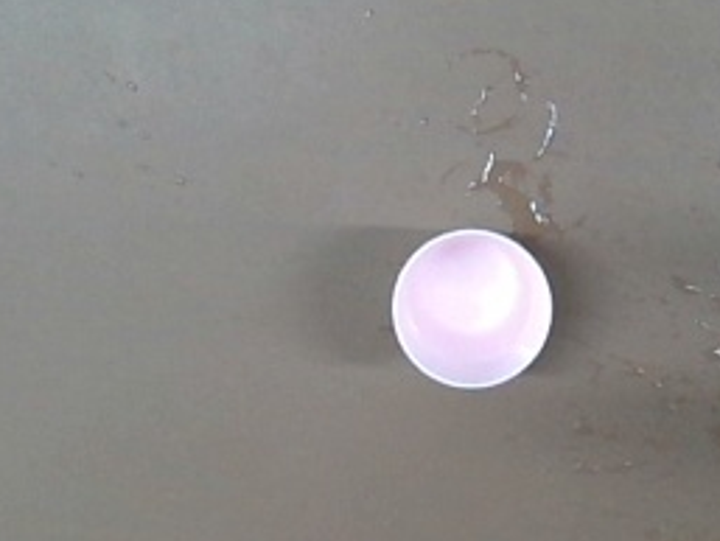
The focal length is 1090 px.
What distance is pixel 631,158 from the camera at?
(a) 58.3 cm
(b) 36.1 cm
(a)

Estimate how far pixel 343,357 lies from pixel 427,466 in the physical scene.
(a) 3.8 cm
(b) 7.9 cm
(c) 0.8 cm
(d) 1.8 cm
(b)

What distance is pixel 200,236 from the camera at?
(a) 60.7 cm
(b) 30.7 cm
(a)

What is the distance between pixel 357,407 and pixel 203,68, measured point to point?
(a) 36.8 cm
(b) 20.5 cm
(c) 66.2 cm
(b)

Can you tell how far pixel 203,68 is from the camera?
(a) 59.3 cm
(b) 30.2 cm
(a)

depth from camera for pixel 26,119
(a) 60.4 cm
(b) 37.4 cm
(a)

